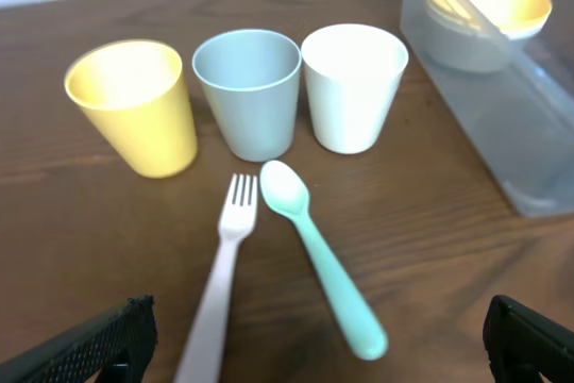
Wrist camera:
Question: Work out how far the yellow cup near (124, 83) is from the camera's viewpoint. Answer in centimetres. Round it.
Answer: About 26 centimetres.

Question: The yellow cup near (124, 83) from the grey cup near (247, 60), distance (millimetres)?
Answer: They're about 96 millimetres apart.

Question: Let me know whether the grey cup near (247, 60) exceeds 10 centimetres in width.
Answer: No.

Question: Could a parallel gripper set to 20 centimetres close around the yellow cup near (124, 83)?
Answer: Yes.

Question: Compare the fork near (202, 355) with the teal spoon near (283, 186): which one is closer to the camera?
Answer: The fork, by the look of it.

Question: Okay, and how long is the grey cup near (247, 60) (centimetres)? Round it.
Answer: around 10 centimetres

